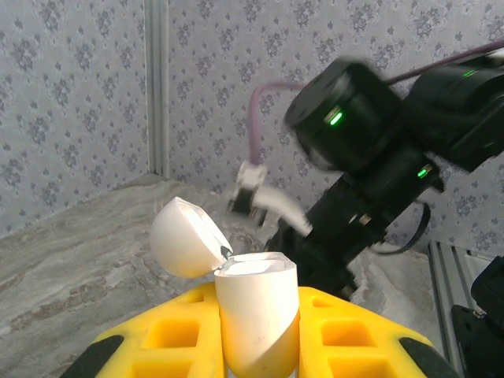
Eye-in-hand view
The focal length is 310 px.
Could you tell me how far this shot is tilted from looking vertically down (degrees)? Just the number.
66
